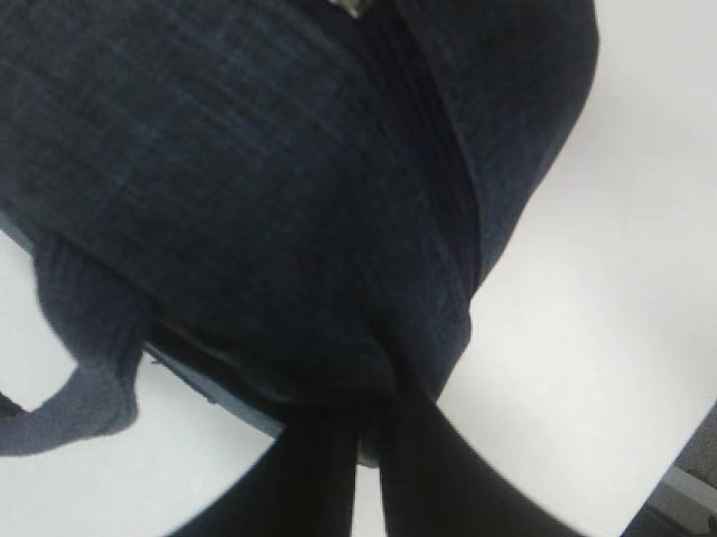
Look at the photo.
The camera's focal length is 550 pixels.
Q1. how far apart pixel (326, 426) and pixel (437, 462)
In millimetres, please. Roughly is fine.
A1. 19 mm

Q2. Estimate the camera's range to pixel (437, 462).
A. 78 mm
B. 36 mm
C. 53 mm
D. 115 mm
A2. A. 78 mm

Q3. What distance separates pixel (576, 239) from the camera?
A. 118 mm
B. 258 mm
A3. B. 258 mm

Q4. Would you say pixel (599, 394) sits under 200 mm away from the camera?
A. Yes
B. No
A4. B. No

Q5. does the camera sit more than 100 mm from pixel (646, 297)
A. No
B. Yes
A5. B. Yes

Q6. Which one is less deep in the scene, pixel (326, 426) or pixel (548, 301)?
A. pixel (548, 301)
B. pixel (326, 426)
A6. B. pixel (326, 426)

Q7. What depth would a depth sensor at the camera report for pixel (623, 420)?
A. 1442 mm
B. 439 mm
C. 796 mm
D. 243 mm
A7. D. 243 mm

Q8. Pixel (623, 420) is how far from pixel (599, 394)? In millimetres, please. Roughly is fine.
A8. 14 mm

